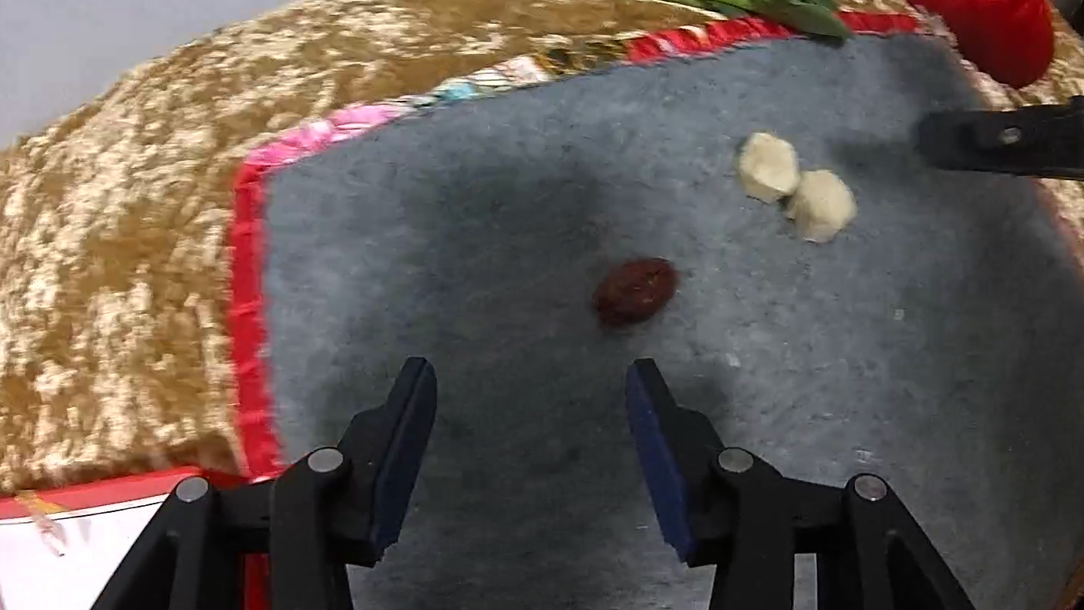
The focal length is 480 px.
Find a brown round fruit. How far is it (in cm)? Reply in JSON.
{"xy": [636, 289], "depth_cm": 14.3}
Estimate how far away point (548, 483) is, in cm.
12.5
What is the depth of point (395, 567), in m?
0.109
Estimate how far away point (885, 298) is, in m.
0.152
